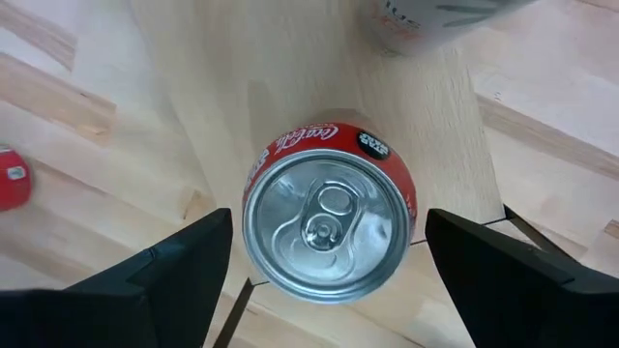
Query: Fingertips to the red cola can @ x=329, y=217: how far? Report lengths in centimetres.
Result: 1.0 centimetres.
